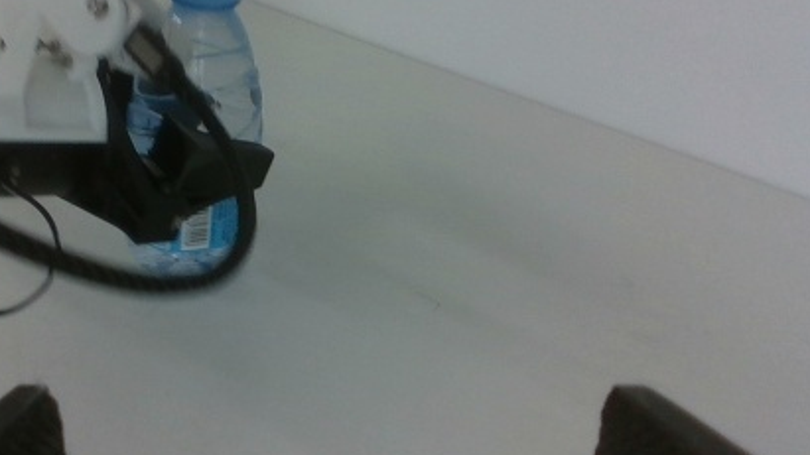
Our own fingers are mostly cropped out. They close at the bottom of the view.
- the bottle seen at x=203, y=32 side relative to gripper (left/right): left
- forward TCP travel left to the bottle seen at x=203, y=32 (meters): 0.291
